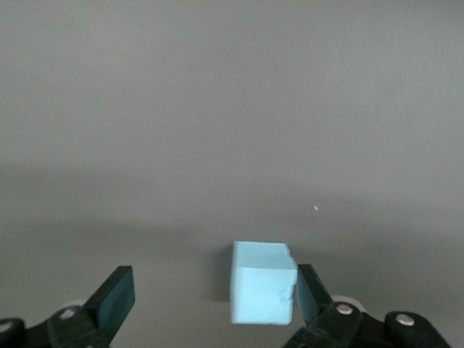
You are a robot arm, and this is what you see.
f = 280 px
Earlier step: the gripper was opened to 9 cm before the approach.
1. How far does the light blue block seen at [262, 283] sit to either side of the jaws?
right: 3.9 cm
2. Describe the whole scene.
A pale blue block sits on a plain grey surface near the bottom of the view. Two black gripper fingers with metal screws come in from the lower edge, with the block close beside the right finger. The rest of the surface is almost bare, apart from soft shadows and a tiny white speck.
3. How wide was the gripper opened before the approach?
The gripper was opened to 9 cm.
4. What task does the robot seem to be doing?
Probably picking up or placing a block
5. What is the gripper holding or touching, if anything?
Possibly touching a block, not gripping it
